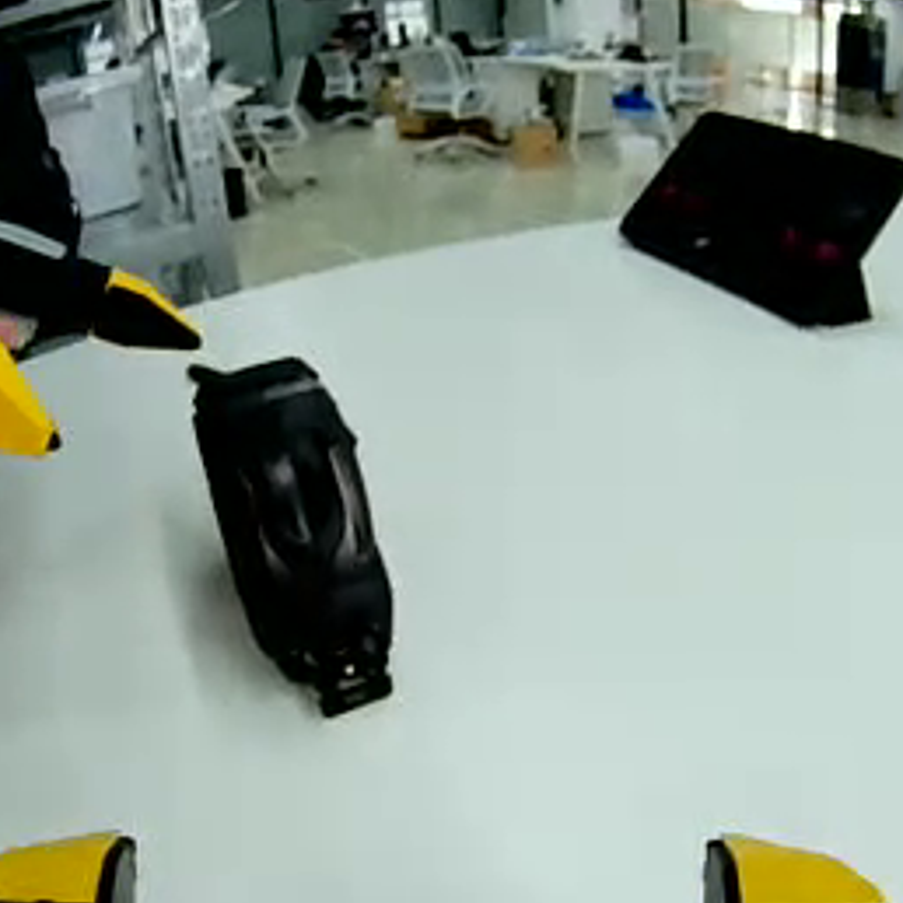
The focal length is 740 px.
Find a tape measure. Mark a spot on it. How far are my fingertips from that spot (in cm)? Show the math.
Where the fingertips would meet: pixel (441, 815), depth ~ 12.5 cm
Tape measure: pixel (295, 526), depth ~ 21.3 cm
Ahead = object depth - fingertip depth = 21.3 - 12.5 = 8.8 cm
Right of the fingertips ~ -4.0 cm
Down from the fingertips ~ -4.7 cm
Distance = sqrt(ahead**2 + right**2 + down**2) = sqrt(8.8**2 + (-4.0)**2 + (-4.7)**2) = 10.7 cm
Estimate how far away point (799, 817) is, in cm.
17.3
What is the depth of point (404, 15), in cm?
482.7
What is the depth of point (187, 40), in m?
0.797
